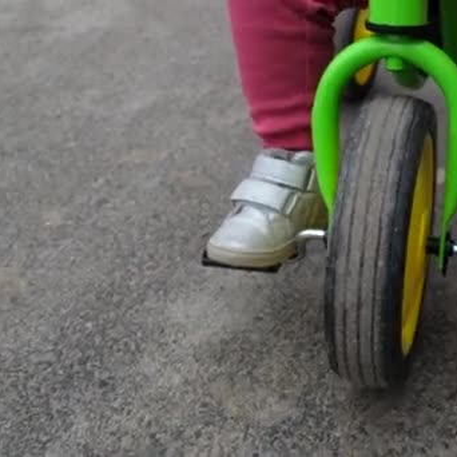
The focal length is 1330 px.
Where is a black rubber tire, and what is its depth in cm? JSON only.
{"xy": [374, 241], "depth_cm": 86.0}
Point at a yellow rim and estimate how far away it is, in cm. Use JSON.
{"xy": [418, 247], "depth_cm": 95.4}
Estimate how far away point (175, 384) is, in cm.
98.9
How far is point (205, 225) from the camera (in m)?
1.187
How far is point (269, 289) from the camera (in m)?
1.096
